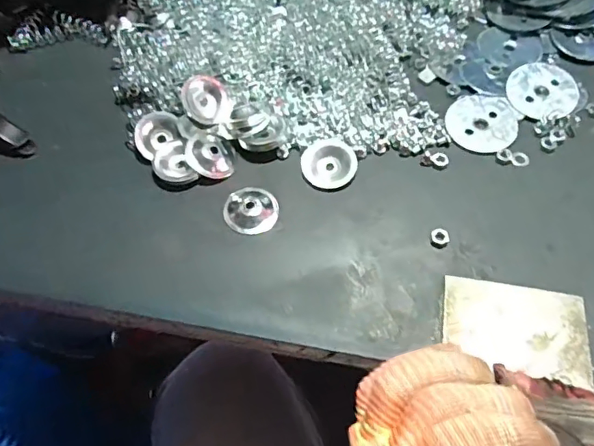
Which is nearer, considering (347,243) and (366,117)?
(347,243)

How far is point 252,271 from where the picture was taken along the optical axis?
0.299 meters

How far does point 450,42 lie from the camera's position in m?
0.397

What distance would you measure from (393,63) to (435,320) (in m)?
0.192

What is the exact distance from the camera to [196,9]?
1.277 ft

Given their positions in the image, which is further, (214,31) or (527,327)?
(214,31)

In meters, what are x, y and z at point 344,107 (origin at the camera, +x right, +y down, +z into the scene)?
(0.033, -0.079, 0.358)

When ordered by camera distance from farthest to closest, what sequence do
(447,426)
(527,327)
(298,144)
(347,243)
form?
(298,144) > (347,243) > (527,327) > (447,426)

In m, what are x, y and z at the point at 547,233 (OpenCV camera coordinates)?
(0.152, 0.007, 0.315)

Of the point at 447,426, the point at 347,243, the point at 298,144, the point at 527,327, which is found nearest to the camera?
the point at 447,426

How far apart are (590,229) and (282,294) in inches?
7.53

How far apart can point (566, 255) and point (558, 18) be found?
0.678ft

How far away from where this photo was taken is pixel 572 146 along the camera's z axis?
0.347 metres

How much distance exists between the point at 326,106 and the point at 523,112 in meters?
0.135

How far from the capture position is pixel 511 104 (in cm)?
36.3

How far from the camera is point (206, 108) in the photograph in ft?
1.192

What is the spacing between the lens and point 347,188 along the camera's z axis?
0.330 meters

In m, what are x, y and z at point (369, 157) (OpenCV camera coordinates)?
(0.048, -0.043, 0.342)

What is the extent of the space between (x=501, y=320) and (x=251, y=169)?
176mm

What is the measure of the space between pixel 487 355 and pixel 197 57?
0.270m

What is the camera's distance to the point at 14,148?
34.8 cm

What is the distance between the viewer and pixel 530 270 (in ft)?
0.985

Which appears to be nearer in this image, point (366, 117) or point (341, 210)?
point (341, 210)
